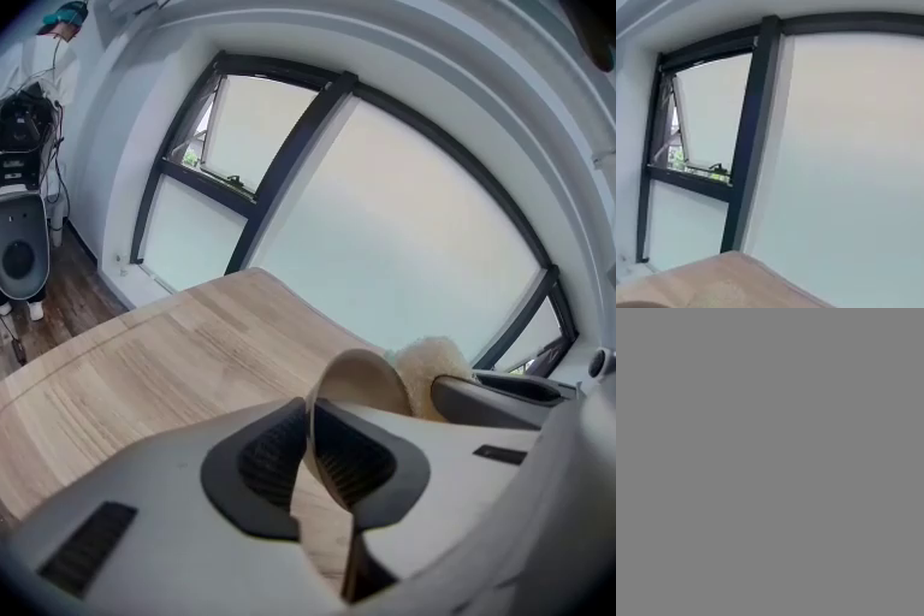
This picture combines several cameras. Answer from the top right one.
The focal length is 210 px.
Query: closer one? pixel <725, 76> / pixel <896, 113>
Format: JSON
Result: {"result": "pixel <896, 113>"}
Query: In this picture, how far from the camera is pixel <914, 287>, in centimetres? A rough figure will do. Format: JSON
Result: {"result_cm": 66}
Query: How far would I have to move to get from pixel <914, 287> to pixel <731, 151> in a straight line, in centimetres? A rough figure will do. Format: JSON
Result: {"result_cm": 123}
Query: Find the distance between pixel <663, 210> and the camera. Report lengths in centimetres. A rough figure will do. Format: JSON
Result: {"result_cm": 135}
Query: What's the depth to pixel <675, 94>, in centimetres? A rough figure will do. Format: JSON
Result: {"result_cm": 155}
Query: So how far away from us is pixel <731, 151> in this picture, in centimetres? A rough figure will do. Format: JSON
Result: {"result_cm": 143}
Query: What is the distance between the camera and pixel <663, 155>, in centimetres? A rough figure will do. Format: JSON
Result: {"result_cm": 153}
